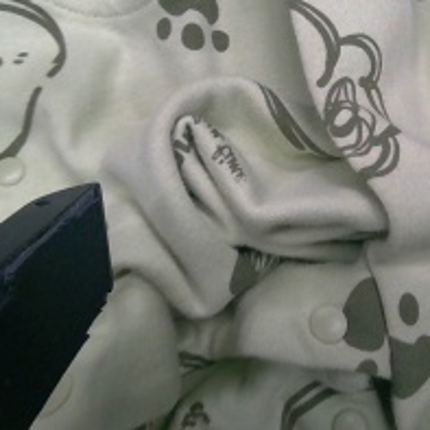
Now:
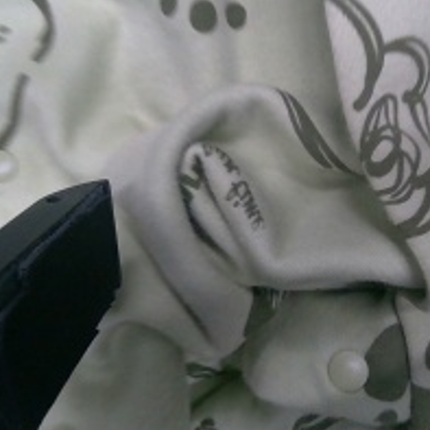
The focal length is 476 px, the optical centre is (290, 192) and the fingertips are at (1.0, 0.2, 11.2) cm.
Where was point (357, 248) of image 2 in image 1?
[327, 194]
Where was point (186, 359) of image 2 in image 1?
[177, 335]
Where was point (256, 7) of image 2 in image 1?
[237, 34]
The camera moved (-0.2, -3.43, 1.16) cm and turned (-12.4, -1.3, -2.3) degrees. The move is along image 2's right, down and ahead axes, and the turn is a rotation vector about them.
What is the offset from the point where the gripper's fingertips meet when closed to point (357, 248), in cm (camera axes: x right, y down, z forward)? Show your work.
In image 1: (327, 194)
Lens distortion: small
Corrected for the turn = (327, 194) rotated by (12.4, 1.3, 2.3) degrees = (341, 91)
Disparity in y = 91 - 248 = -157 px
Pixels from centre = 91 - 192 = -101 px
Depth = (focal length × move down - pixels from centre × move ahead) / disparity = (476 × (-3.43) - (-101) × 1.16) / (-157) = (-1632.68 - (-117.16)) / (-157) = -1515.52 / (-157) = 9.7 cm
Right of the camera = (x - centre x) × depth / focal length = (357 - 290) × 9.7 / 476 = 1.4 cm
Down from the camera = (y - centre y) × depth / focal length = (248 - 192) × 9.7 / 476 = 1.1 cm
Offset = (right, down, depth) - fingertips = (1.4, 1.1, 9.7) - (1.0, 0.2, 11.2) = (0.4, 0.9, -1.5) cm
Would the fingertips close on that exact spot? yes
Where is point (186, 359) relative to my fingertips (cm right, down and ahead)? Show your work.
In image 1: (177, 335)
Lens distortion: small
Corrected for the turn = (177, 335) rotated by (12.4, 1.3, 2.3) degrees = (189, 223)
Disparity in y = 223 - 359 = -136 px
Pixels from centre = 223 - 192 = 31 px
Depth = (focal length × move down - pixels from centre × move ahead) / disparity = (476 × (-3.43) - 31 × 1.16) / (-136) = (-1632.68 - 35.96) / (-136) = -1668.64 / (-136) = 12.3 cm
Right of the camera = (x - centre x) × depth / focal length = (186 - 290) × 12.3 / 476 = -2.7 cm
Down from the camera = (y - centre y) × depth / focal length = (359 - 192) × 12.3 / 476 = 4.3 cm
Offset = (right, down, depth) - fingertips = (-2.7, 4.3, 12.3) - (1.0, 0.2, 11.2) = (-3.7, 4.1, 1.1) cm
Would the fingertips close on that exact spot? no
